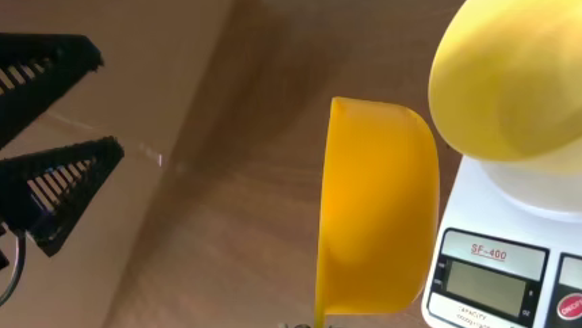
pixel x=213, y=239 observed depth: 599 millimeters
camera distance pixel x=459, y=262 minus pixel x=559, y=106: 37 millimeters
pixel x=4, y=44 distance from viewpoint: 199 millimeters
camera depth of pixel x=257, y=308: 447 millimeters
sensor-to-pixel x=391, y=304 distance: 98 millimeters
